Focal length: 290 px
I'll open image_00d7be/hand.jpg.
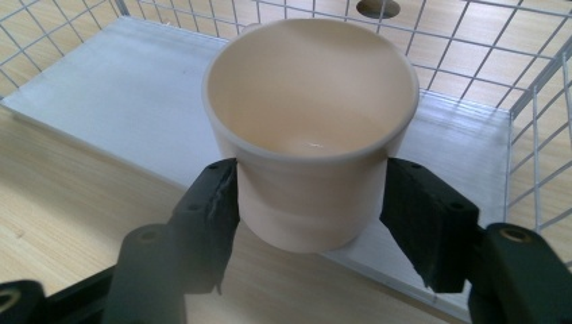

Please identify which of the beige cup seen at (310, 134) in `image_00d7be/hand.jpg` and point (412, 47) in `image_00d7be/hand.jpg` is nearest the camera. The beige cup seen at (310, 134) in `image_00d7be/hand.jpg`.
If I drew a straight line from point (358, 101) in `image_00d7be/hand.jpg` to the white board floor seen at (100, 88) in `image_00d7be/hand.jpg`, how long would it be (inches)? 8.9 in.
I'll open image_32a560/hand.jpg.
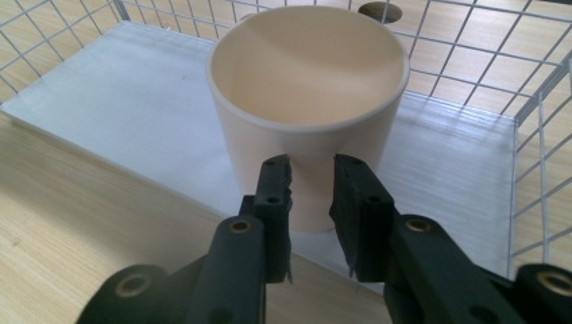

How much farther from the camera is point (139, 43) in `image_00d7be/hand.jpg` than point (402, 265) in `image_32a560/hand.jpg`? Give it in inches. 9.2 in.
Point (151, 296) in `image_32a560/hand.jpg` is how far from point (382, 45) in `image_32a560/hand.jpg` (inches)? 5.0 in.
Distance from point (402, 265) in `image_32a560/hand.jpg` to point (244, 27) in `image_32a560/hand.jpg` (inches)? 4.9 in.
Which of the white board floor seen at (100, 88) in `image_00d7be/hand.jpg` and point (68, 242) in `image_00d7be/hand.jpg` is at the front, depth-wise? Point (68, 242) in `image_00d7be/hand.jpg`.
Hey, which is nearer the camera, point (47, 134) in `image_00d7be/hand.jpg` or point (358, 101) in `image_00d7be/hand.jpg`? Point (358, 101) in `image_00d7be/hand.jpg`.
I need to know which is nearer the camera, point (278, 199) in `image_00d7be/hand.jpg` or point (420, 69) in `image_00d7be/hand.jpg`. Point (278, 199) in `image_00d7be/hand.jpg`.
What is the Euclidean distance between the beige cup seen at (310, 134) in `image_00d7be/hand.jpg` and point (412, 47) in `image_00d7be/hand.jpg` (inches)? 7.0 in.
